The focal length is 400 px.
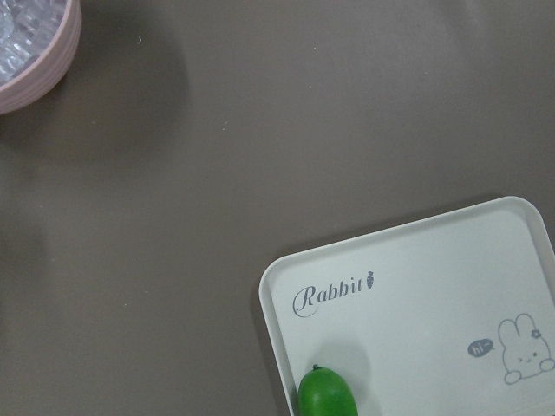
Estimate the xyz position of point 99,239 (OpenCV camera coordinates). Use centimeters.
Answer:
(-16.8, 2.8, 38.1)

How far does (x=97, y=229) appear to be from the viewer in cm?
38.2

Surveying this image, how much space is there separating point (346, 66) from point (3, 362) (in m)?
0.44

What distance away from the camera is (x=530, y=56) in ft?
1.51

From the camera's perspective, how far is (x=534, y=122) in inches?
17.66

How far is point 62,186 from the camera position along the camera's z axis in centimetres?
38.3

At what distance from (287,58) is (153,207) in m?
0.21

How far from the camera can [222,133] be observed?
16.04 inches

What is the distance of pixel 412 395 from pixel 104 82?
1.416ft

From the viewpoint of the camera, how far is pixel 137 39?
0.41 m

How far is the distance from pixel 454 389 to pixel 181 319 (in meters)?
0.28

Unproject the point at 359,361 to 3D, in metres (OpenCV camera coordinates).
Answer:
(0.079, 0.147, 0.390)

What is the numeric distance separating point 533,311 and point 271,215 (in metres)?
0.29

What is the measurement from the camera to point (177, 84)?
16.09 inches

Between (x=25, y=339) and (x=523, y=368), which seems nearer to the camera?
(x=25, y=339)

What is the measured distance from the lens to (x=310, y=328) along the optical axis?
390 millimetres

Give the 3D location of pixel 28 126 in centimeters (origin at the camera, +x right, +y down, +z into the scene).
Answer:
(-24.0, -8.0, 38.7)

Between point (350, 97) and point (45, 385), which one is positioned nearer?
point (45, 385)

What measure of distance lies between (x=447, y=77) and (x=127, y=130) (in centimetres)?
34.5

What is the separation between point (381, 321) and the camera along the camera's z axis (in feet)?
1.30
